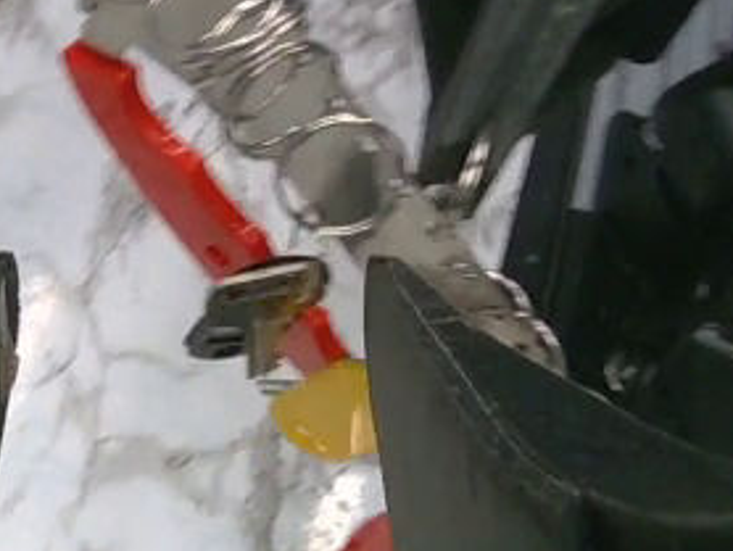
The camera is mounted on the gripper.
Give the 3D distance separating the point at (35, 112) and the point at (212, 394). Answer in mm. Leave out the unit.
181
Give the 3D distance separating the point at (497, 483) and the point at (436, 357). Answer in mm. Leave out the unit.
27
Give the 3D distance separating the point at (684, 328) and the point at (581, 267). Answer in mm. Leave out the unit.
64
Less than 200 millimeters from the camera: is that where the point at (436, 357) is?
Yes.
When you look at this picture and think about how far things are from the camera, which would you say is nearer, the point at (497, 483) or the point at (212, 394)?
point at (497, 483)
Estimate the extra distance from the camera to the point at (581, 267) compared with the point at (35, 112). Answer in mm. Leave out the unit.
85
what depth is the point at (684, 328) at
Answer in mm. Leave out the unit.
615
